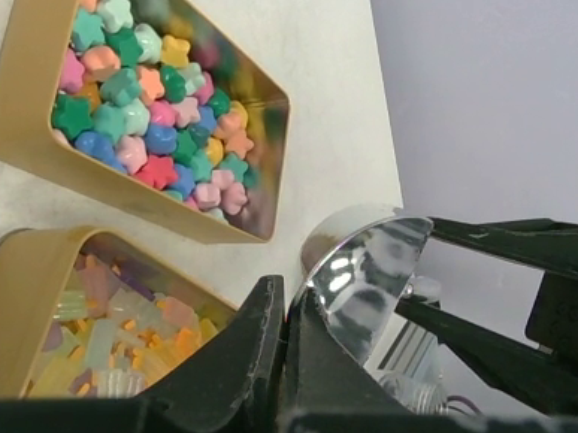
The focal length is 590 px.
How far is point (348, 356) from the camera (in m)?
0.096
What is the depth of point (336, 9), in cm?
61.9
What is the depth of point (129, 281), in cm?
33.3
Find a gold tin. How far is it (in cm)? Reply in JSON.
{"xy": [15, 135], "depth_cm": 26.4}
